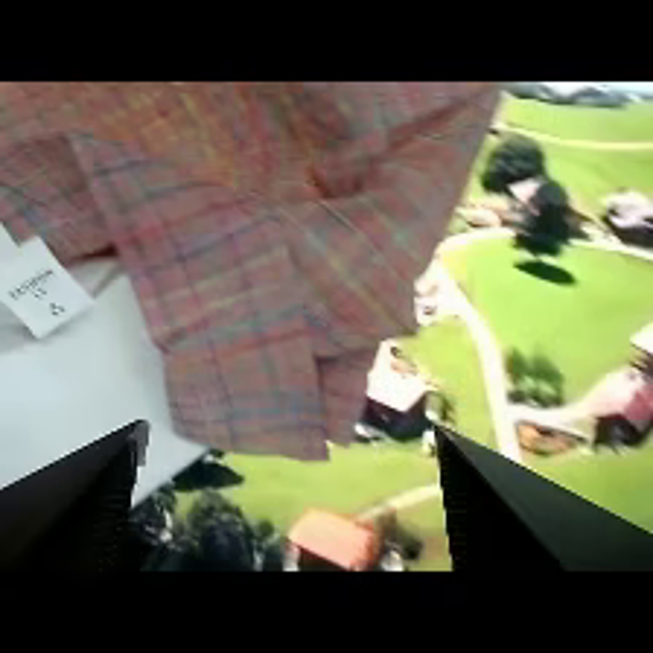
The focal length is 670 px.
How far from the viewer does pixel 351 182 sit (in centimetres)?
28.2

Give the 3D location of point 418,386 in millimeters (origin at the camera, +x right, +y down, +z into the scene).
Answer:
(59, 10, 290)

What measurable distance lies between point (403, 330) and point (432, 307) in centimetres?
1.6

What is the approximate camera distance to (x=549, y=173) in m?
0.276

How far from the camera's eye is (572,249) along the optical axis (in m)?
0.279

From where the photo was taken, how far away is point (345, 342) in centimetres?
28.6

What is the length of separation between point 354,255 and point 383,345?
41 mm

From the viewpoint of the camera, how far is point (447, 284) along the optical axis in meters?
0.284

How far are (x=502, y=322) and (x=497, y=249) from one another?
1.22 inches

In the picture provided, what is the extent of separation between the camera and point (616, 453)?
0.286m

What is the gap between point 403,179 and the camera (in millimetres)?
275

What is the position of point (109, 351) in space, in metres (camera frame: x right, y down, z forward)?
(-0.077, -0.005, 0.297)

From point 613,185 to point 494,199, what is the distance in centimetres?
4.7

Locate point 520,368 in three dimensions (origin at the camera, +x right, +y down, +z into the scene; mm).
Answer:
(102, 3, 287)

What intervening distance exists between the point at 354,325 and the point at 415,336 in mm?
27

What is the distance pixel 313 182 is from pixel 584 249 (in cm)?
11.6

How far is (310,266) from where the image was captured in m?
0.276

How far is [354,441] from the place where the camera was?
0.293m
